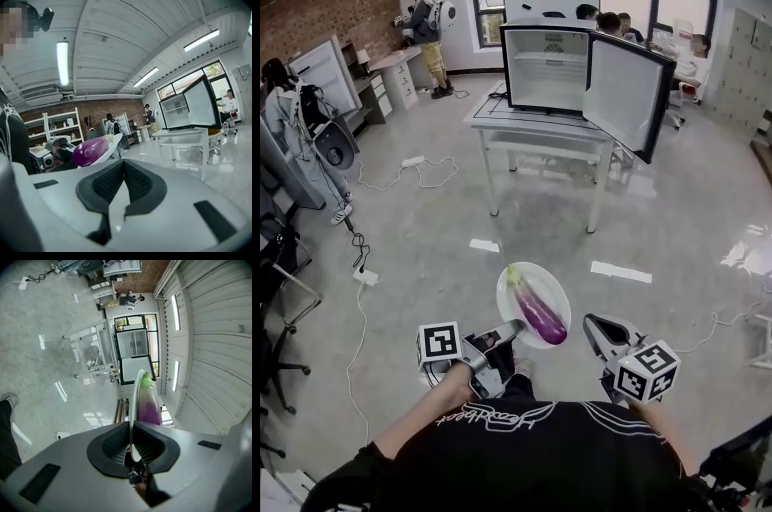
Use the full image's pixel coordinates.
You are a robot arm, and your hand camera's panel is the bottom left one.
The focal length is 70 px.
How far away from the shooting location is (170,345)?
2952 millimetres

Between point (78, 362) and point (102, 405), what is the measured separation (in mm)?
1300

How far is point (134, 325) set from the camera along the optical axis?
8.750 feet

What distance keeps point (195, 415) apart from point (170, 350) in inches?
116.30

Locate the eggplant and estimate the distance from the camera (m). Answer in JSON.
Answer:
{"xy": [148, 405], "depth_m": 0.121}

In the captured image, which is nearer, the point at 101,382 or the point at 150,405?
the point at 150,405

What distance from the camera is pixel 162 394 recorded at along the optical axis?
181.85 inches

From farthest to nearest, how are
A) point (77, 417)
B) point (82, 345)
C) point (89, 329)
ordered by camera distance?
point (89, 329) → point (82, 345) → point (77, 417)

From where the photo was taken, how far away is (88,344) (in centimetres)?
158.7

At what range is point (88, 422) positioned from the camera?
1.32 metres

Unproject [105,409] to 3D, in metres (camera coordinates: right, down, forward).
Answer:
(-0.639, 0.729, 2.230)

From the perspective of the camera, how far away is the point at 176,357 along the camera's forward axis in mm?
2667

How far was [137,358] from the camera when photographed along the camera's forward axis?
102.0 cm

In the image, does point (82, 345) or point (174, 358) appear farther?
point (174, 358)

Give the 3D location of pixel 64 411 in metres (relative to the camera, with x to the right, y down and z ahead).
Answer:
(-0.850, 0.358, 0.842)

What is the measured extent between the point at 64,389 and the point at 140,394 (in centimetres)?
119.2

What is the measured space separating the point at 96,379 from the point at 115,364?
1095mm

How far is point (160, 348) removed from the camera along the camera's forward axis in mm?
3483
